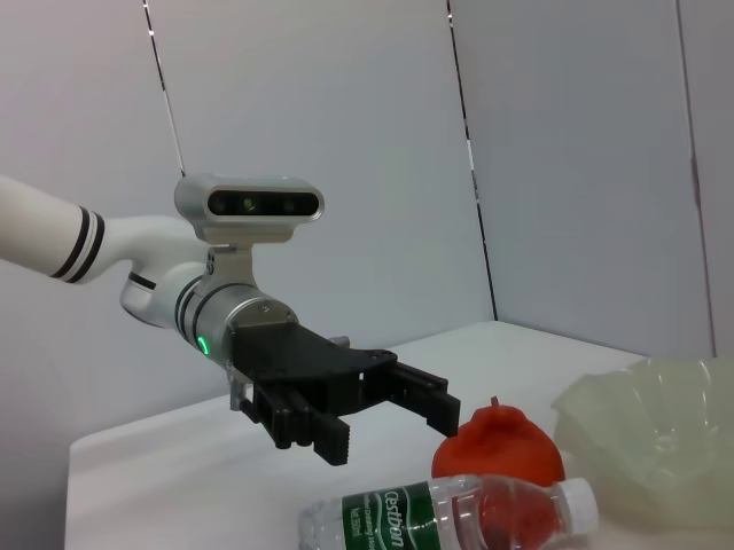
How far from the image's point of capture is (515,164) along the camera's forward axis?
904mm

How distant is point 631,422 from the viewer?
54.7 cm

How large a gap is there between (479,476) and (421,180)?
631mm

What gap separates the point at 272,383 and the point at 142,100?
58.8 cm

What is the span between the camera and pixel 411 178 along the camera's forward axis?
0.975 m

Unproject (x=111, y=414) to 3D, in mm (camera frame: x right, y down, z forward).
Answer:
(-322, 169, 857)

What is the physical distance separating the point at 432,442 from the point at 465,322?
16.56 inches

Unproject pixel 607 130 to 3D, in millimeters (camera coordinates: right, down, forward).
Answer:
(244, -154, 733)

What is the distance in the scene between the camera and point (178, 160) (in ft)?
2.824

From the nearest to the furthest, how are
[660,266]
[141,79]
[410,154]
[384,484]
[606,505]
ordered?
[606,505]
[384,484]
[660,266]
[141,79]
[410,154]

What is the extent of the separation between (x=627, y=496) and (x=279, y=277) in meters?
0.567

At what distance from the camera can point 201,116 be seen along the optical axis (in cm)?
86.1

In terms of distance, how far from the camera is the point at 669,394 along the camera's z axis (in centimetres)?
56.0

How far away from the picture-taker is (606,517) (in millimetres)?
464

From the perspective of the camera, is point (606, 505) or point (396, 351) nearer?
point (606, 505)

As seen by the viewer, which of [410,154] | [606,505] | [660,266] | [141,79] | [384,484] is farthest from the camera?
[410,154]

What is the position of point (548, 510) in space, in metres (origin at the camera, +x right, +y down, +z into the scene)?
(0.099, 0.134, 0.399)

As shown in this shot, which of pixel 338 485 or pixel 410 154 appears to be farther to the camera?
pixel 410 154

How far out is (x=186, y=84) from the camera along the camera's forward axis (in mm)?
850

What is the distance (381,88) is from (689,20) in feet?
1.402

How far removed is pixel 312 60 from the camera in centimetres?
90.1

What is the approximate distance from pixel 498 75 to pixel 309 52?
0.244 m

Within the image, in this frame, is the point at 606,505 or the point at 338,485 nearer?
the point at 606,505
